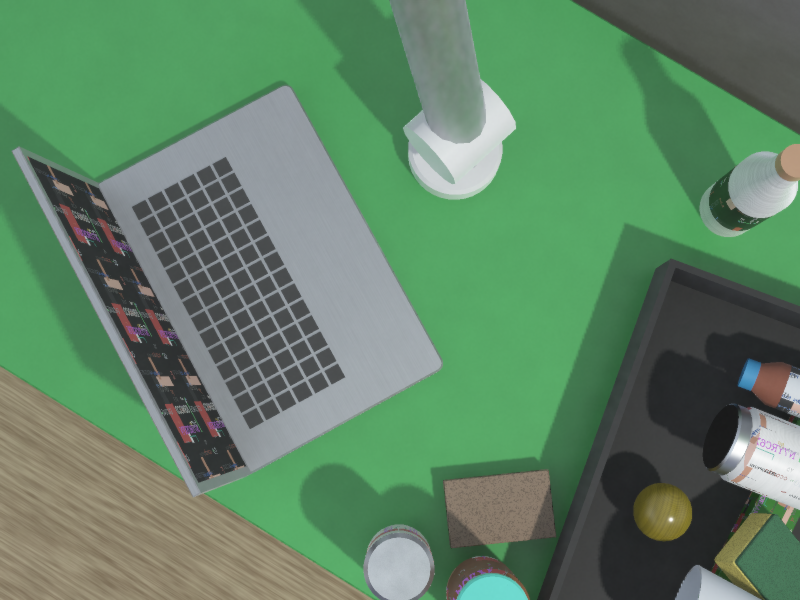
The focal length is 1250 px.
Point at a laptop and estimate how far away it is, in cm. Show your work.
Position in the image: (238, 288)
Edges: (169, 145), (321, 435)
Span in the image = √((321 − 169)² + (435 − 145)²) = 327 px
Real span ≈ 34.2 cm
Distance = focal length × real span ÷ span in the image = 1250 × 34.2 ÷ 327 = 130.7 cm
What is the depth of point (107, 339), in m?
1.299
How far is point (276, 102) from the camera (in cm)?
131.5
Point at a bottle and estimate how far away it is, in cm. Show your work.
Position in the image: (751, 192)
Edges: (739, 163), (771, 216)
Span in the image = √((771 − 739)² + (216 − 163)²) = 62 px
Real span ≈ 5.8 cm
Distance = focal length × real span ÷ span in the image = 1250 × 5.8 ÷ 62 = 116.9 cm
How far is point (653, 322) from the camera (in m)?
1.227
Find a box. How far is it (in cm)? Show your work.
Position in the image: (499, 508)
Edges: (446, 514), (551, 503)
Span in the image = √((551 − 446)² + (514 − 503)²) = 106 px
Real span ≈ 10.7 cm
Distance = focal length × real span ÷ span in the image = 1250 × 10.7 ÷ 106 = 126.2 cm
